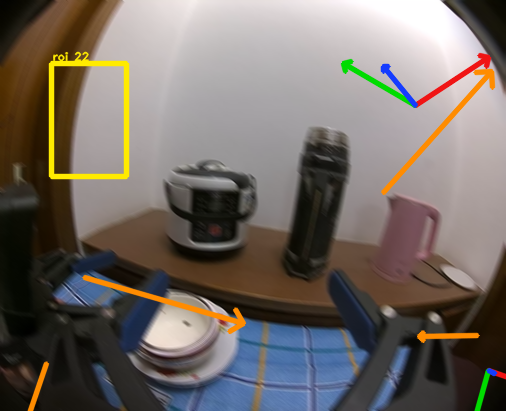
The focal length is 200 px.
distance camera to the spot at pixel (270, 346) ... 27.2cm
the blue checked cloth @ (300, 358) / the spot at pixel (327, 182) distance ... 32.1cm
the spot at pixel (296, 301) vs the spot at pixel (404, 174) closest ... the spot at pixel (296, 301)
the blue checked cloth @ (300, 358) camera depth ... 24.8cm
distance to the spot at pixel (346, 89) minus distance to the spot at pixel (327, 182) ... 19.6cm
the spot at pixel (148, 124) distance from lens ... 61.1cm
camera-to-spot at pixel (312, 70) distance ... 54.4cm
